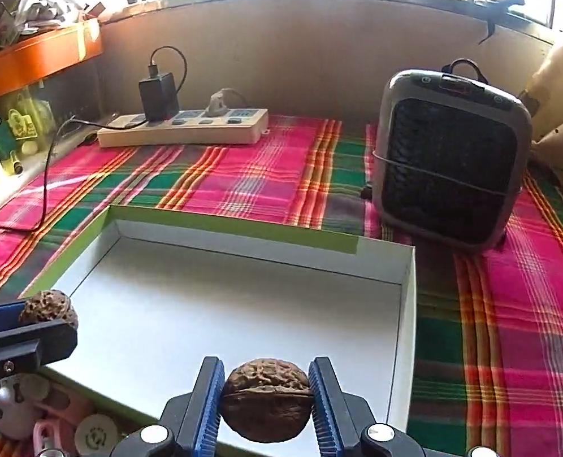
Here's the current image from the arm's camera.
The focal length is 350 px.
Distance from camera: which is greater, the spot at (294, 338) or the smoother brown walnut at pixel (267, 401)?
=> My answer is the spot at (294, 338).
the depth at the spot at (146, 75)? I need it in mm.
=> Maybe 582 millimetres.
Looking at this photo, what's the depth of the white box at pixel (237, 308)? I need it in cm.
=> Roughly 21.6 centimetres from the viewpoint.
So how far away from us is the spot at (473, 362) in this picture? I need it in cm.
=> Somewhere near 18.0 centimetres.
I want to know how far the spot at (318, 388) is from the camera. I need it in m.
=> Looks like 0.093 metres.
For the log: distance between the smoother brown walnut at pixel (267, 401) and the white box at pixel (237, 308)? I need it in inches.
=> Somewhere around 5.0 inches.
